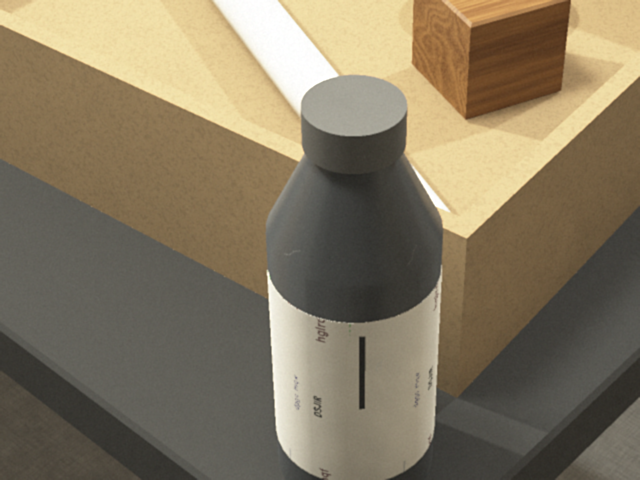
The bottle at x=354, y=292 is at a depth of 16.2 inches.
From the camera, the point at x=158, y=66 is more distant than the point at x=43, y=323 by 5.1 inches.
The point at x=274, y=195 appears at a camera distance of 20.4 inches.
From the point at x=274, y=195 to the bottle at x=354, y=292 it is 4.5 inches.
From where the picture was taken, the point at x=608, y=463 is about 59.9 inches away.
